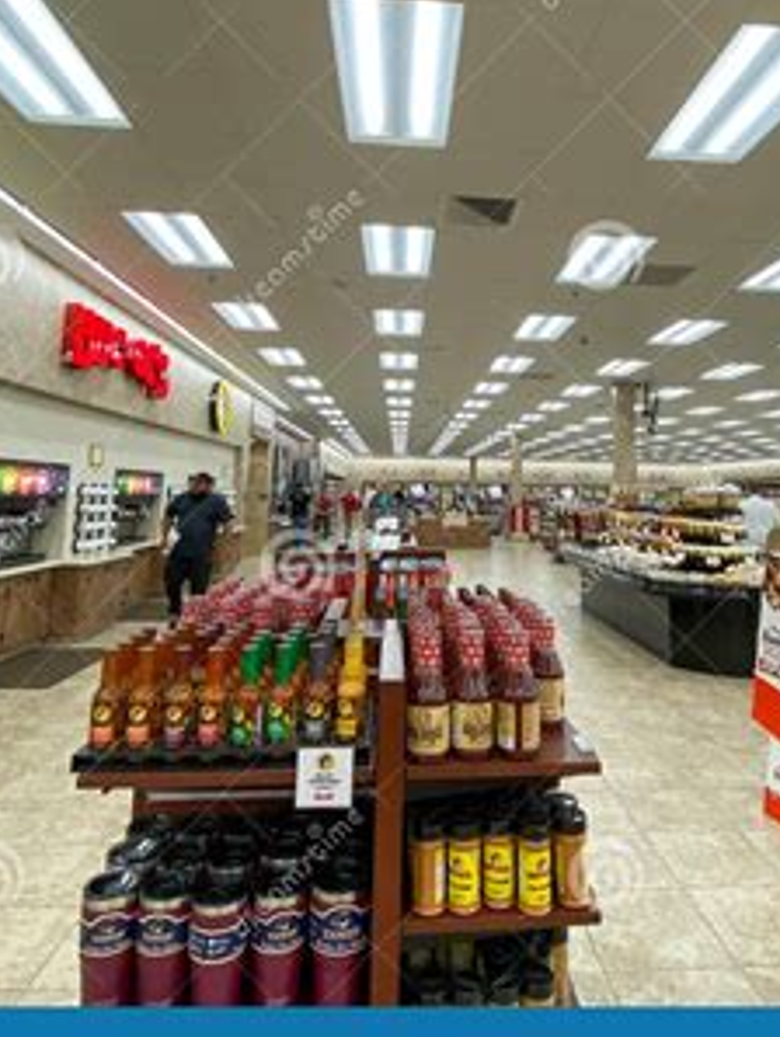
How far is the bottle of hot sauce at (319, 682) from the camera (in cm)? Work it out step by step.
Opposite edges: (324, 634), (314, 744)
True span ≈ 26.6 cm
Span in the image = sqrt((324 - 314)^2 + (744 - 634)^2) = 110 px
Focal length ≈ 680 px
Depth = focal length * true span / span in the image = 680 * 26.6 / 110 = 164.4 cm
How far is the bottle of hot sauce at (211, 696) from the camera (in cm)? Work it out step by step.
Opposite edges: (216, 643), (209, 749)
True span ≈ 24.9 cm
Span in the image = sqrt((216 - 209)^2 + (749 - 643)^2) = 106 px
Depth = focal length * true span / span in the image = 680 * 24.9 / 106 = 159.7 cm
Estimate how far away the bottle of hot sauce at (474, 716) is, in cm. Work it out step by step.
Opposite edges: (472, 666), (472, 757)
True span ≈ 22.8 cm
Span in the image = 757 - 666 = 91 px
Depth = focal length * true span / span in the image = 680 * 22.8 / 91 = 170.4 cm
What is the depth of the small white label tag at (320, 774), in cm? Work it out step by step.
Opposite edges: (324, 745), (324, 810)
True span ≈ 14.9 cm
Span in the image = 810 - 745 = 65 px
Depth = focal length * true span / span in the image = 680 * 14.9 / 65 = 155.9 cm
